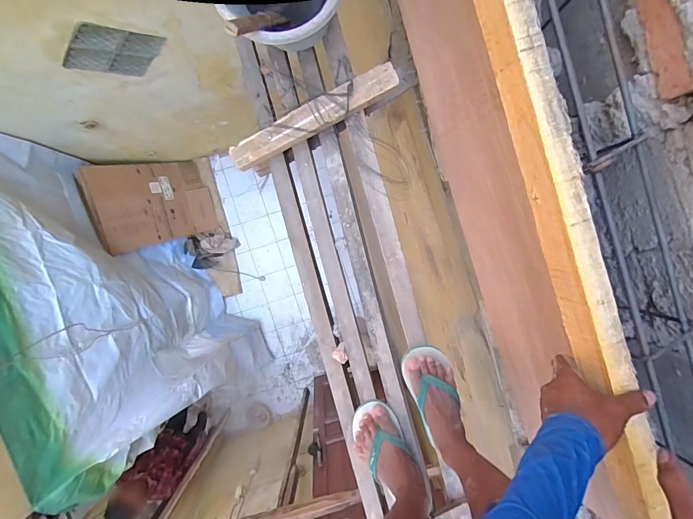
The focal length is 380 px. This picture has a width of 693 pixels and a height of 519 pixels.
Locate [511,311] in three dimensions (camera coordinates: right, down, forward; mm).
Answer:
(292, 92, 662)

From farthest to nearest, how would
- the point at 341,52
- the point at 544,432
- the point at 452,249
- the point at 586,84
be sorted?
the point at 452,249, the point at 341,52, the point at 586,84, the point at 544,432

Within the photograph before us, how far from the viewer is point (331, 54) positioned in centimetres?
83.9

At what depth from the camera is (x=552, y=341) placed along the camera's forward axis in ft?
1.891

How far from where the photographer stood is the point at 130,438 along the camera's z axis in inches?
91.42

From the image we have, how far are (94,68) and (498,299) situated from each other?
235.1 cm

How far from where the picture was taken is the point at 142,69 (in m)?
2.173

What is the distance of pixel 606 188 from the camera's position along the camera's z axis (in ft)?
1.856

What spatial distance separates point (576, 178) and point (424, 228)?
935mm

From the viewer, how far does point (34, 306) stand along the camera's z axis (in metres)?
2.120

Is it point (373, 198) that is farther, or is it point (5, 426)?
point (5, 426)

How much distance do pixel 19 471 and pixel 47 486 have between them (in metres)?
0.189

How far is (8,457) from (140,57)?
6.988 feet

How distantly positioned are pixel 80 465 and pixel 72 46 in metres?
2.219

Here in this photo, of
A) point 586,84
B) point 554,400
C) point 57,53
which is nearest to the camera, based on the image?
point 554,400

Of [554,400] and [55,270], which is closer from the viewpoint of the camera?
[554,400]

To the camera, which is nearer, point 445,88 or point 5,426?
point 445,88

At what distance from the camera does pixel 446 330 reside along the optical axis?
1.568 m

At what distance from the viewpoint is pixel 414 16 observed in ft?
2.175

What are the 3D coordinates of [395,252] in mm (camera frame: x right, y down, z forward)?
(112, -16, 857)

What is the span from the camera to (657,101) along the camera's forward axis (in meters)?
0.427

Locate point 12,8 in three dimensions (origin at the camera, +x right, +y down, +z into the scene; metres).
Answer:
(-1.370, -1.034, 1.552)

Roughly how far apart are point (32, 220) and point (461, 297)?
2.534 meters
